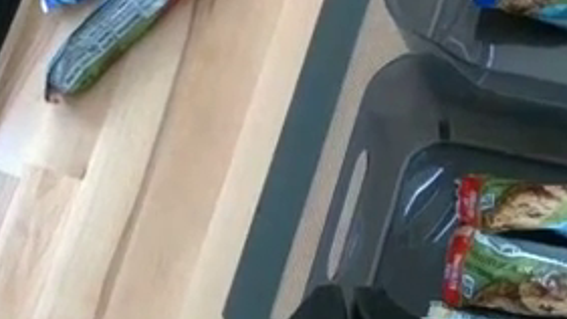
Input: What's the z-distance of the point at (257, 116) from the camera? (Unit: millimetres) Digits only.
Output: 370
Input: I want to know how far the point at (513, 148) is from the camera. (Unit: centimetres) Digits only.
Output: 32.1
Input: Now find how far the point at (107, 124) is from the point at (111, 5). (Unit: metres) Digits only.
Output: 0.070
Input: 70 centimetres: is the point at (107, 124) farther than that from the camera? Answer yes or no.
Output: no
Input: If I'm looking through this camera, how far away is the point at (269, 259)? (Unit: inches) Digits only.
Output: 13.5
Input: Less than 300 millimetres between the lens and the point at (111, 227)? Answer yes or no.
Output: no
